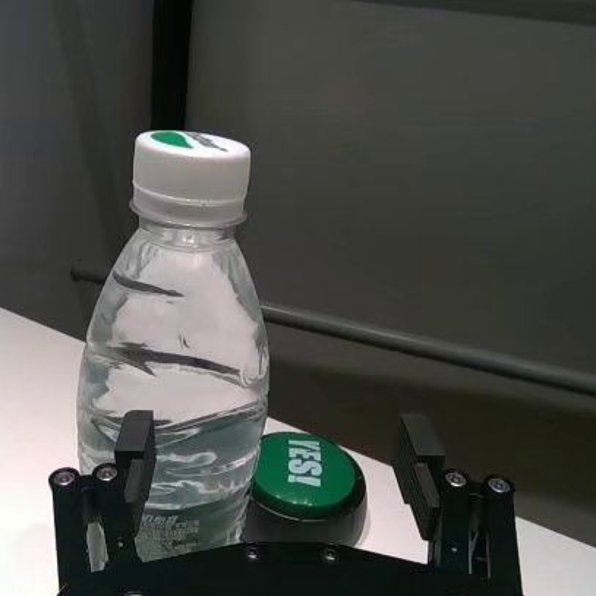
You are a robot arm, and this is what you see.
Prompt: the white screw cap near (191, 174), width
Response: Approx. 2.9 cm.

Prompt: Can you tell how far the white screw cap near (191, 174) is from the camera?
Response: Approx. 14.0 cm.

